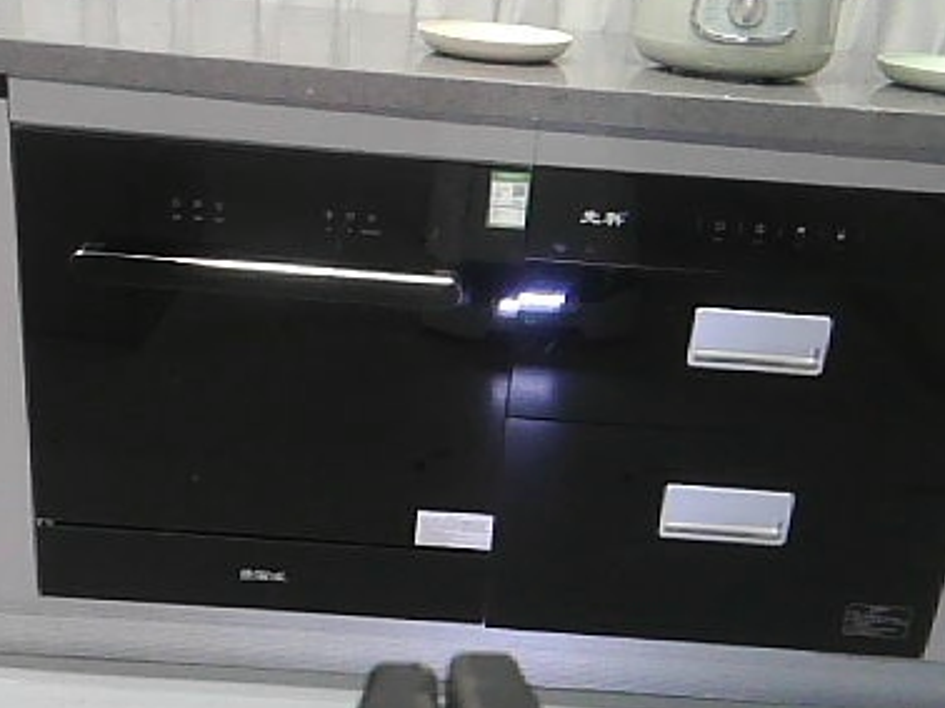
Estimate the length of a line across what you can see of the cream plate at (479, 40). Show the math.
True span ~ 17.8 cm
Opposite edges: (420, 35), (567, 48)
Apparent span = sqrt((567 - 420)**2 + (48 - 35)**2) = 148 px
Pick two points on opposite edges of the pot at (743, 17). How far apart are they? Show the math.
True span ~ 23.6 cm
Opposite edges: (637, 9), (837, 24)
Apparent span = sqrt((837 - 637)**2 + (24 - 9)**2) = 201 px
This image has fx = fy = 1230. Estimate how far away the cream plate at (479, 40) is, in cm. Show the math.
Depth = focal length * true span / apparent span = 1230 * 17.8 / 148 = 147.9 cm
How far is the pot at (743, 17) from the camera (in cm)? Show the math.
Depth = focal length * true span / apparent span = 1230 * 23.6 / 201 = 144.4 cm
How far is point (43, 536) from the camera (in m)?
1.603
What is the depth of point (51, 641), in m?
1.681
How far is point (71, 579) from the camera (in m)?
1.630
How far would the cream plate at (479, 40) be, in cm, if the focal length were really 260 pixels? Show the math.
Depth = focal length * true span / apparent span = 260 * 17.8 / 148 = 31.3 cm
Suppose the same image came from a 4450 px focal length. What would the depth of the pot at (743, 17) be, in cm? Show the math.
Depth = focal length * true span / apparent span = 4450 * 23.6 / 201 = 522.5 cm
